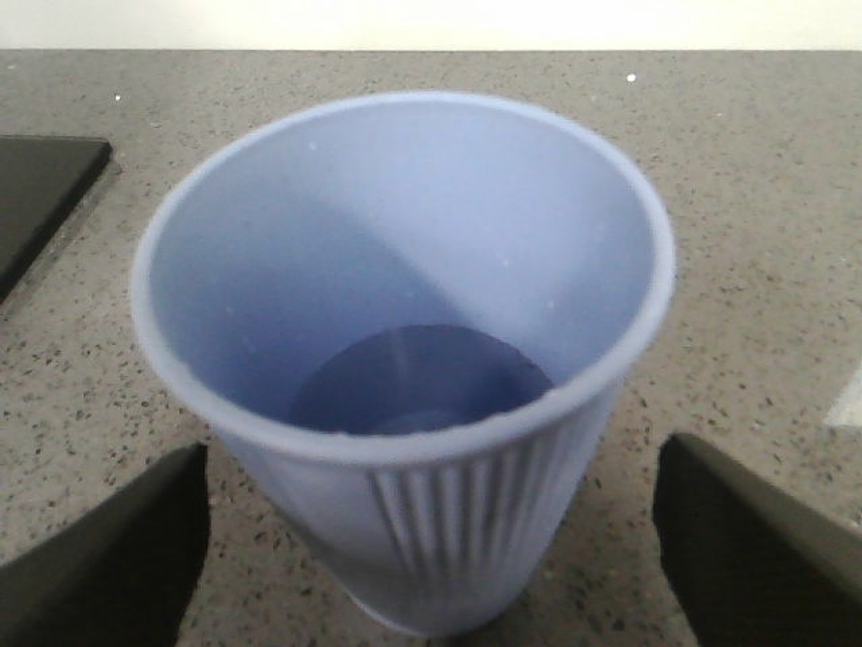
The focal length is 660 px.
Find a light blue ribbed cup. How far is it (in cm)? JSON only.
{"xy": [364, 216], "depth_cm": 14.2}
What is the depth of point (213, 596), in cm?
17.1
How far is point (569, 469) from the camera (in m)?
0.101
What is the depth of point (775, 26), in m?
0.350
